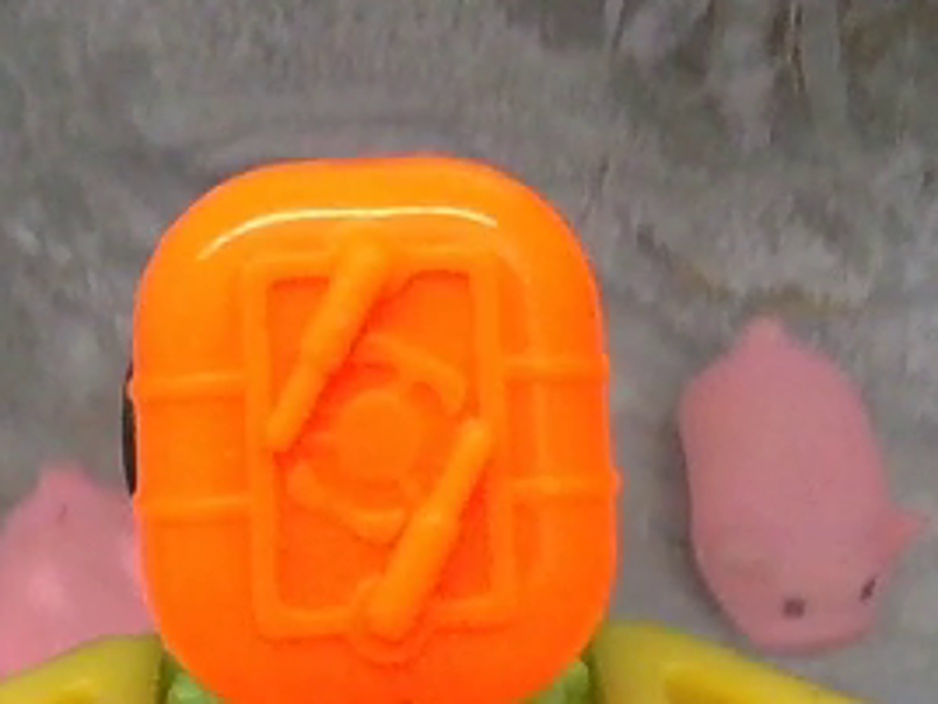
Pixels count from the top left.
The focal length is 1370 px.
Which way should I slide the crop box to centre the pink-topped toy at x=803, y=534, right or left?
right
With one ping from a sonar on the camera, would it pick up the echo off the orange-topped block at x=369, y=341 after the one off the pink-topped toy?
no
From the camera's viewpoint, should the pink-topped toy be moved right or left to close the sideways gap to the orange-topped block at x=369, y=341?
left
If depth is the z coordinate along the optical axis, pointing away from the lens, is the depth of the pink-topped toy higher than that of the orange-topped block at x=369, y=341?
yes
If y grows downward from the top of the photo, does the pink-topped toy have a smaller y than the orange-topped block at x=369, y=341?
no
